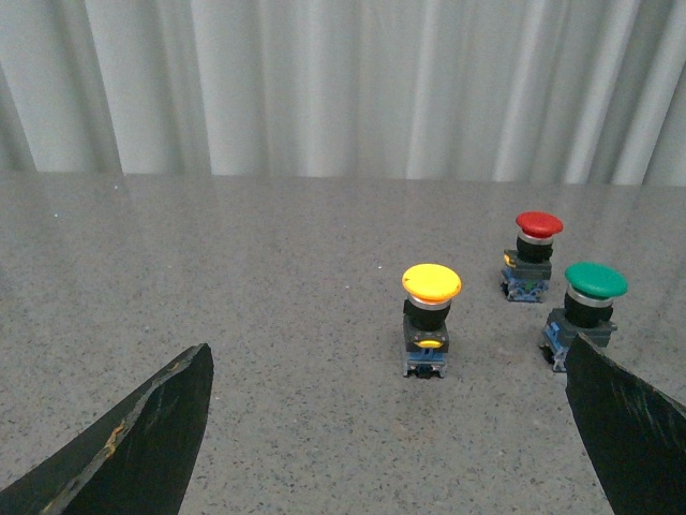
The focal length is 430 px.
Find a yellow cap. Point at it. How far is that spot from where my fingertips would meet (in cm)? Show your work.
Where the fingertips would meet: at (380, 354), depth: about 10.2 cm
Yellow cap: at (432, 283), depth: about 28.2 cm
Ahead = object depth - fingertip depth = 28.2 - 10.2 = 18.0 cm
Right of the fingertips: about 5.0 cm
Down from the fingertips: about -0.8 cm
Straight-line distance = sqrt(ahead^2 + right^2 + down^2) = sqrt(18.0^2 + 5.0^2 + (-0.8)^2) = 18.7 cm
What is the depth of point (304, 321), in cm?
36.5
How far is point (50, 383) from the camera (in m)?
0.301
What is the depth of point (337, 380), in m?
0.306
